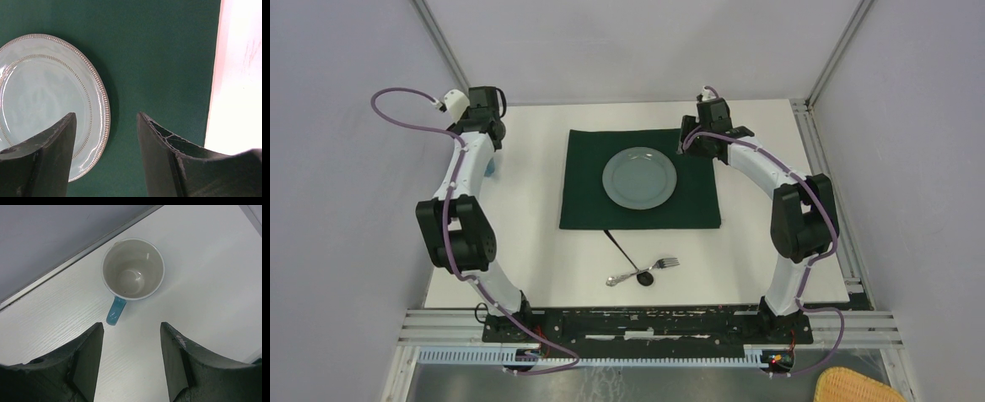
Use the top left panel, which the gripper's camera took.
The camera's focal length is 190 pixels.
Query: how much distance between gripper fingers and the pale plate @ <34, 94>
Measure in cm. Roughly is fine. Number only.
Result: 17
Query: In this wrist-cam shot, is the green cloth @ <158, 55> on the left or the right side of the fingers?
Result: right
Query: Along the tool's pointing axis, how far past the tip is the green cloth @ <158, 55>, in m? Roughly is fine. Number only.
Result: 0.10
